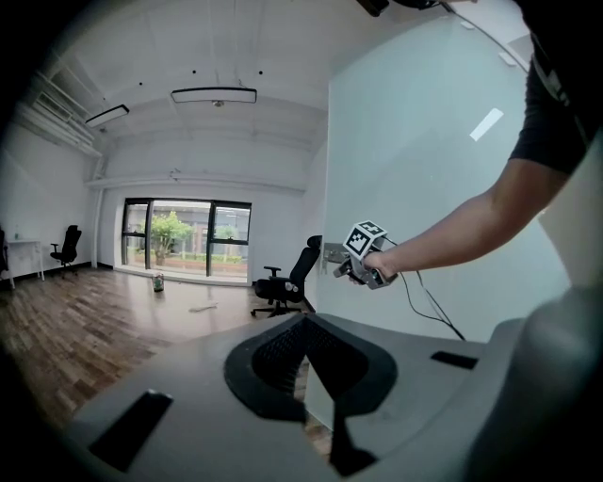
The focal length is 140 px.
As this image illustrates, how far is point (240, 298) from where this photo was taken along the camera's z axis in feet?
7.427

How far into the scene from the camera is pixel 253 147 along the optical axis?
2.646 metres

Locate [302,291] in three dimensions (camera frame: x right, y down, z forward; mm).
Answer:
(0, 667, 1834)

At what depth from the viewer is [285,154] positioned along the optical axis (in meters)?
2.808

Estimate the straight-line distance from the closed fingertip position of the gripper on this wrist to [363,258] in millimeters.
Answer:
264

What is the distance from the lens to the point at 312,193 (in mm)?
2412

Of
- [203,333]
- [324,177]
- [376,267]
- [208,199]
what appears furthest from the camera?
[208,199]

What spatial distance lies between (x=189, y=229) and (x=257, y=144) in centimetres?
246.7

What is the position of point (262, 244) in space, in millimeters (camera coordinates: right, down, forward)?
(-860, 60, 2953)

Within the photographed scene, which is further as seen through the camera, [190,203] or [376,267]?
[190,203]

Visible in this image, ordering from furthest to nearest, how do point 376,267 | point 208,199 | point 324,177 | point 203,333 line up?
1. point 208,199
2. point 324,177
3. point 203,333
4. point 376,267

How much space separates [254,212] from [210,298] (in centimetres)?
188.2

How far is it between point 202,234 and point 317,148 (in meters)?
3.083

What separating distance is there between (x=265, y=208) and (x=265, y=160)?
3.409 feet

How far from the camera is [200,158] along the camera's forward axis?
7.871ft

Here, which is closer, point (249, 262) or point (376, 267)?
point (376, 267)

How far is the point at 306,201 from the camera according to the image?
8.872ft

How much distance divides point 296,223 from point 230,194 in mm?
1578

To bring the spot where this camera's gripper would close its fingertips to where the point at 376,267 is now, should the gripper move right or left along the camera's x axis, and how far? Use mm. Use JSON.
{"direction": "right", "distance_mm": 176}

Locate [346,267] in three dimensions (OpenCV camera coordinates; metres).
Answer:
(0.126, 0.077, 0.401)

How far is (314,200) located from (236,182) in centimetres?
153.1

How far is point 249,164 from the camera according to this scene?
8.726 feet

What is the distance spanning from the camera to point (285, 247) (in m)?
3.037

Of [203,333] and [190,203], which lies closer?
[203,333]

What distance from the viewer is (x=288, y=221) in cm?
302.7

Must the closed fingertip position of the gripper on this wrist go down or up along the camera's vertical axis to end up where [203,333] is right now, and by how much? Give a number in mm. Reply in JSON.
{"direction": "down", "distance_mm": 945}

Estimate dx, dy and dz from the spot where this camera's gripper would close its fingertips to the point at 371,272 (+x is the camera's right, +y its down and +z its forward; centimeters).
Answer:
(16.5, 2.5, 22.4)
